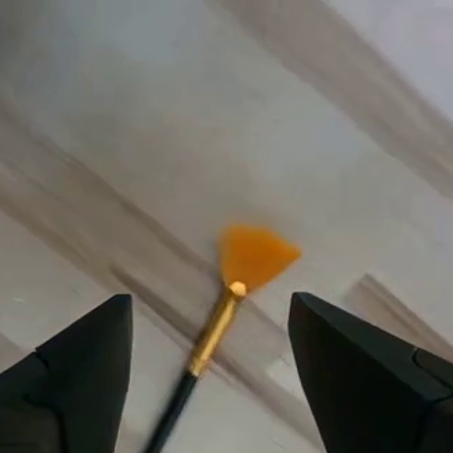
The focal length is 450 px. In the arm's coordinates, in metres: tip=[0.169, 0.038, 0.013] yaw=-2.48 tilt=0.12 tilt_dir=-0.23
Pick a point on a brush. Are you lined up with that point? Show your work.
Brush: at (258, 254)
Spot straight below the gripper: (221, 281)
Offset right in the picture ≈ 0.011 m
Offset up in the picture ≈ 0.008 m
Picture right, in the arm's axes = (cos(yaw), sin(yaw)) = (cos(-2.48), sin(-2.48)) = (-0.789, -0.614)
Picture up, in the arm's axes = (-sin(yaw), cos(yaw)) = (0.614, -0.789)
Move = offset right × picture right + offset up × picture up = 0.011 × (-0.789, -0.614) + 0.008 × (0.614, -0.789) = (-0.004, -0.013) m
Target = tip + move = (0.169, 0.038) + (-0.004, -0.013) = (0.165, 0.025) m
Length of the move = √((-0.004)² + (-0.013)²) = 0.014 m
Lined up (within 0.02 m)? 0.014 < 0.02, so yes
